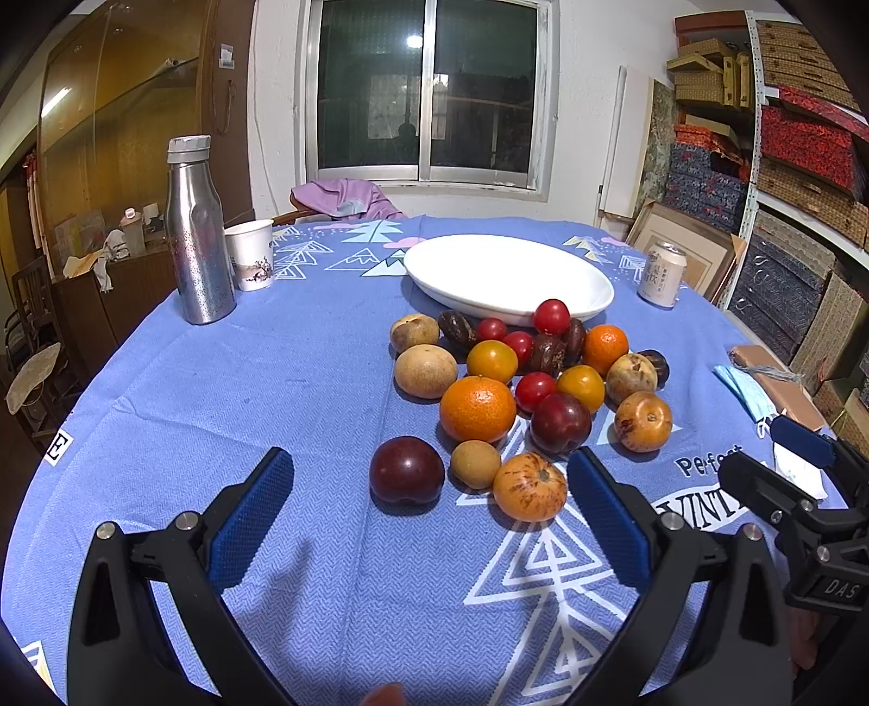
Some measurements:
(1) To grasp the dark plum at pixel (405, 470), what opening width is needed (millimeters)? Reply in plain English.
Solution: The dark plum at pixel (405, 470) measures 39 millimeters across.
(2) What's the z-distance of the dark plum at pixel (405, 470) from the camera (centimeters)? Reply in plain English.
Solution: From where the picture was taken, the dark plum at pixel (405, 470) is about 15.9 centimeters away.
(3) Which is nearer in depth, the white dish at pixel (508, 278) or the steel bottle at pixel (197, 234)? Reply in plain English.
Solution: Of the two, the white dish at pixel (508, 278) and the steel bottle at pixel (197, 234), the one nearest the camera is the steel bottle.
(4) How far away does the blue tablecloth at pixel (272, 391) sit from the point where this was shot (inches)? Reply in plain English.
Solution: From the lens, the blue tablecloth at pixel (272, 391) is about 9.6 inches away.
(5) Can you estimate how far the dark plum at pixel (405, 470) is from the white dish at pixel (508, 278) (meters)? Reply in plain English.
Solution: From the white dish at pixel (508, 278) to the dark plum at pixel (405, 470) it is 0.332 meters.
